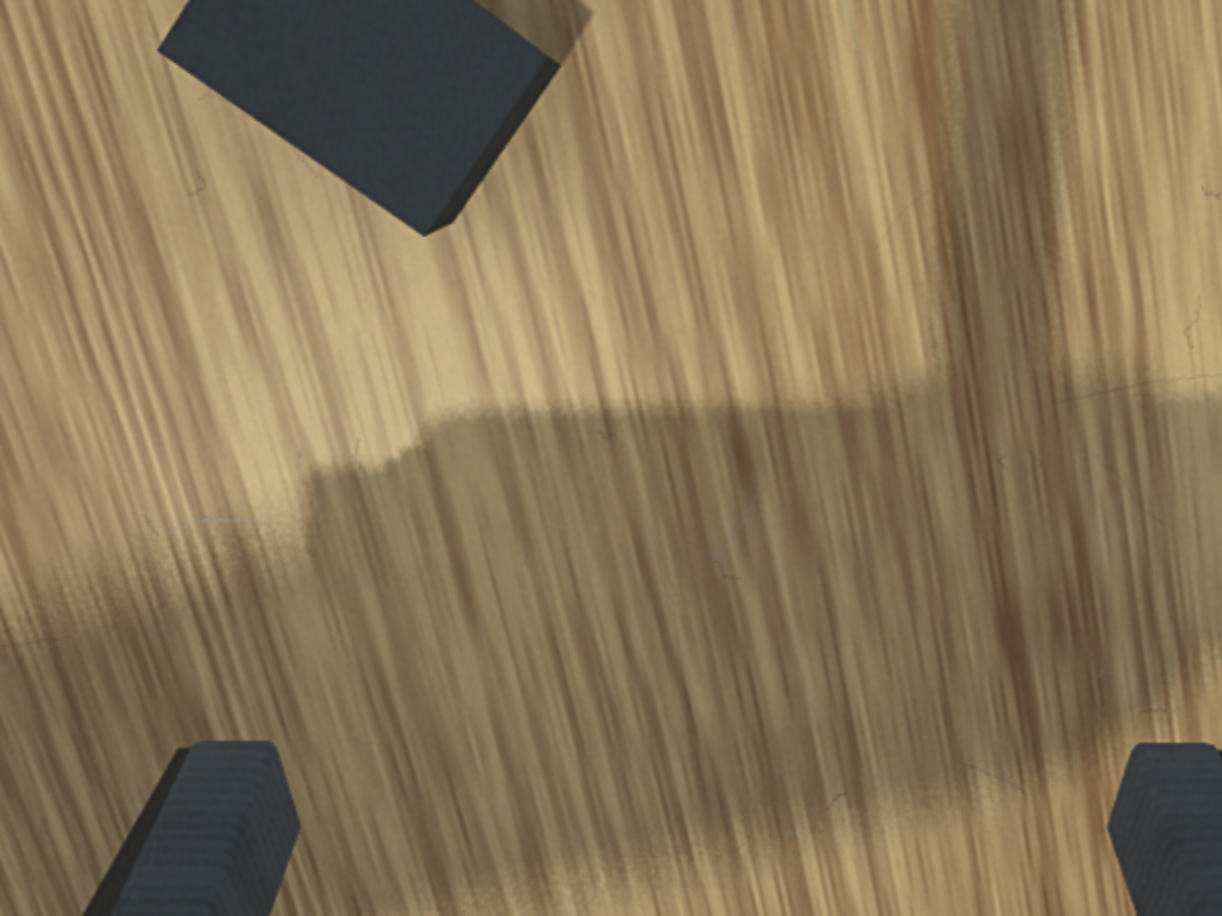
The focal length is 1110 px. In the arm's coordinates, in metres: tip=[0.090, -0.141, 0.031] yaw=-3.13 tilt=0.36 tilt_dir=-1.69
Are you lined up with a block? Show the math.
Block: at (358, 52)
Going straight down, the gripper lands at: (689, 590)
Error right in the picture ≈ -0.038 m
Error up in the picture ≈ 0.074 m
Picture right, in the arm's axes = (cos(yaw), sin(yaw)) = (cos(-3.13), sin(-3.13)) = (-1.000, -0.012)
Picture up, in the arm's axes = (-sin(yaw), cos(yaw)) = (0.012, -1.000)
Move = error right × picture right + error up × picture up = -0.038 × (-1.000, -0.012) + 0.074 × (0.012, -1.000) = (0.039, -0.074) m
Goal = tip + move = (0.090, -0.141) + (0.039, -0.074) = (0.129, -0.215) m
Distance to move = √(0.039² + (-0.074)²) = 0.084 m
Lined up (within 0.02 m)? 0.084 ≥ 0.02, so no
